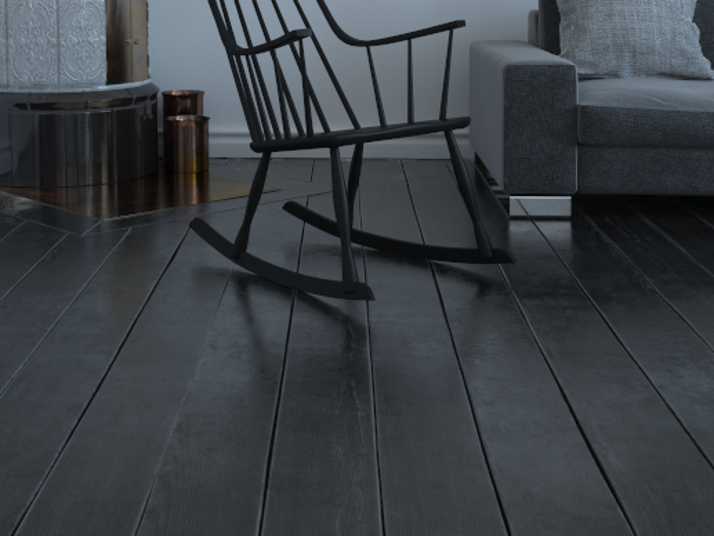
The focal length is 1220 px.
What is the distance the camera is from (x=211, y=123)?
16.1ft

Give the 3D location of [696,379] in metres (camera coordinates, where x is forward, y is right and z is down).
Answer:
(2.46, 0.64, 0.20)

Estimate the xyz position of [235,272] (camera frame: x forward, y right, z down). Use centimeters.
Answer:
(316, -31, 1)

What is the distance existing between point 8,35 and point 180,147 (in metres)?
0.78

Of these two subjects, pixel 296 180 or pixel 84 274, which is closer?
pixel 84 274

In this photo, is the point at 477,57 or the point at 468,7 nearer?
the point at 477,57

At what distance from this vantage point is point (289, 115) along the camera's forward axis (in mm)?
4904

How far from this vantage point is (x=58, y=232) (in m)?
3.58

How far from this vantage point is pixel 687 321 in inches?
111

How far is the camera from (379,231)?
3.66 m

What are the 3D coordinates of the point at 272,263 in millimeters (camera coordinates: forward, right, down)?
(3265, -223, -13)

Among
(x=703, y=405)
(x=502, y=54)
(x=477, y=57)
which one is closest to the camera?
(x=703, y=405)

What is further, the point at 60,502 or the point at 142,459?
the point at 142,459

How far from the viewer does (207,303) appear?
289 cm

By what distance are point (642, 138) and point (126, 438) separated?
2.17 m

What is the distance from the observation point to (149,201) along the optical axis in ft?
13.3

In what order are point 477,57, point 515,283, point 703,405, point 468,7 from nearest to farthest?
point 703,405 → point 515,283 → point 477,57 → point 468,7

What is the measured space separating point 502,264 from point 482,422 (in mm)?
1117

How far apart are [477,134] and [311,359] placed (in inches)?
84.8

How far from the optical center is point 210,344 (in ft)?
8.52

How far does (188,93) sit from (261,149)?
6.17ft

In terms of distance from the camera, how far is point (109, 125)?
430cm

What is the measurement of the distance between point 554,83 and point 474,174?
905mm
